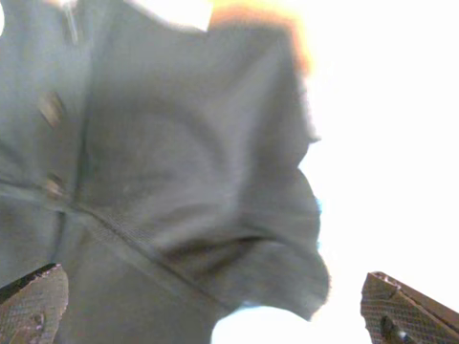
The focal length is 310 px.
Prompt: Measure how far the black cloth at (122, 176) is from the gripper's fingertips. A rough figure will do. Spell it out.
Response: ten centimetres

